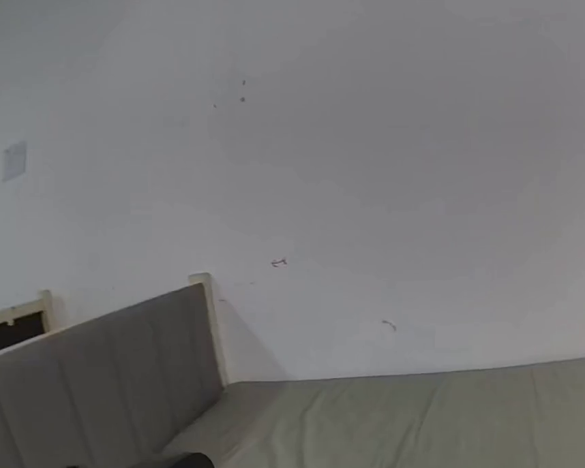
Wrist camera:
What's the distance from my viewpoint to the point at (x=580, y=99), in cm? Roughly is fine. ~93 cm.
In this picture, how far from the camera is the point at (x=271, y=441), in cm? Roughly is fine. ~84 cm.
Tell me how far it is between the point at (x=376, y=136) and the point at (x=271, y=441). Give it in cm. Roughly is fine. ~89 cm.
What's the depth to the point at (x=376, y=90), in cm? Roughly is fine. ~113 cm.
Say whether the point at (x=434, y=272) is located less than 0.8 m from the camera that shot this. No.
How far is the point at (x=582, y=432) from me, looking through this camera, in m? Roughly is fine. ~0.57 m.
